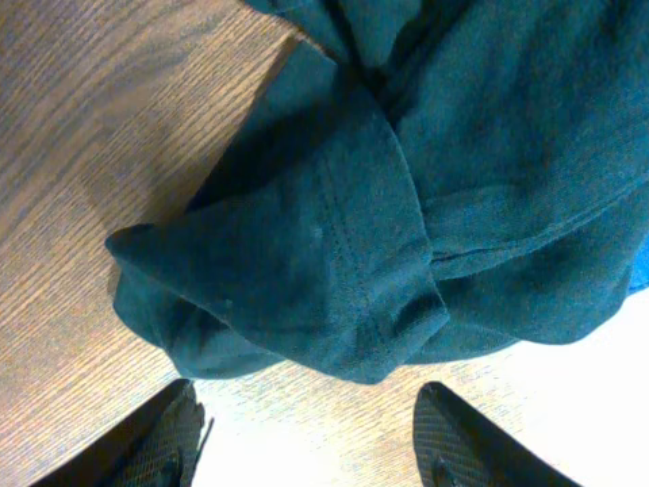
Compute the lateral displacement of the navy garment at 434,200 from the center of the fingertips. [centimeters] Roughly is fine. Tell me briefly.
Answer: 4 centimeters right or so.
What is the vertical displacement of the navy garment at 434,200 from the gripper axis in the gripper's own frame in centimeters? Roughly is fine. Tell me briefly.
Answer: Should be 3 centimeters up.
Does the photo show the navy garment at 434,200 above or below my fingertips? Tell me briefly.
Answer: In the photo, the navy garment at 434,200 is above the fingertips.
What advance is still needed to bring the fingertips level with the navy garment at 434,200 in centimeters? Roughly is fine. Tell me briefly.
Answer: Approximately 5 centimeters.
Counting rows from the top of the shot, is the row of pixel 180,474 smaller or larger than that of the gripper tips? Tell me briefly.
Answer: The row number is larger for pixel 180,474.
